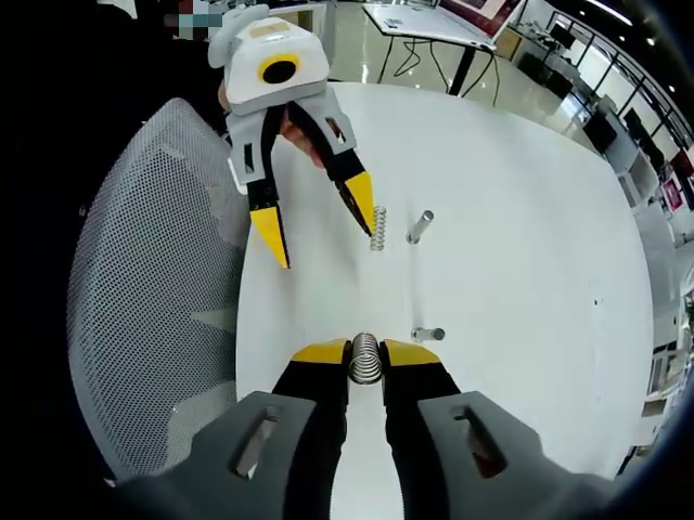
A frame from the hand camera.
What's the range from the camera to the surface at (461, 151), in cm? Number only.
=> 35.9
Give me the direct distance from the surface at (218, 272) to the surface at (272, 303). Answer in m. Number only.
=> 0.080
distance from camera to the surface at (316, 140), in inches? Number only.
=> 6.8
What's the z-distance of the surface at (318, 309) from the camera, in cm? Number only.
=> 23.7
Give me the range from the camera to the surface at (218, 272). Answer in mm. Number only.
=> 239
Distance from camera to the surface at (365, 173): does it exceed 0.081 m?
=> Yep.
